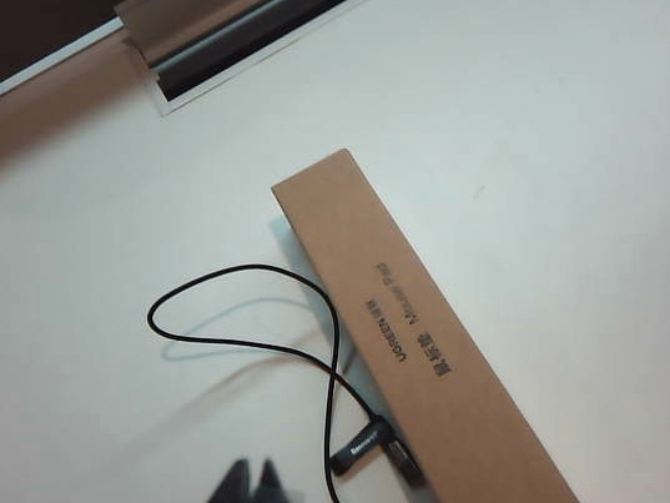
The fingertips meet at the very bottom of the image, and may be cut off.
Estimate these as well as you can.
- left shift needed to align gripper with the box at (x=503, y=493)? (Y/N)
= N
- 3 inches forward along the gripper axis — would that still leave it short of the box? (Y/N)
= Y
